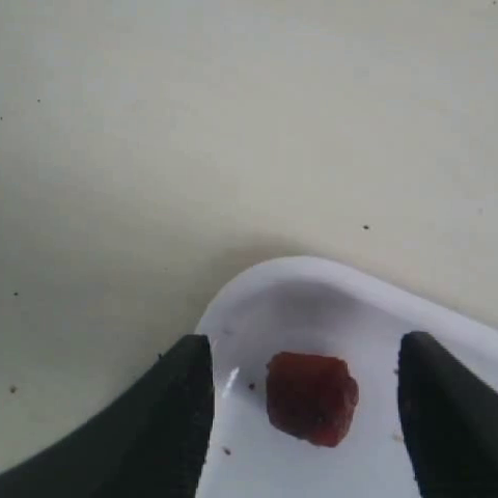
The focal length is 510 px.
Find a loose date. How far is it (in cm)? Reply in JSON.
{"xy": [311, 398], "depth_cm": 12.8}
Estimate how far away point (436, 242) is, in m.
0.15
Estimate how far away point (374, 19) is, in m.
0.16
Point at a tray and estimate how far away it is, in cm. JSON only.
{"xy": [283, 279], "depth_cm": 14.8}
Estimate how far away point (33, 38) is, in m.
0.19
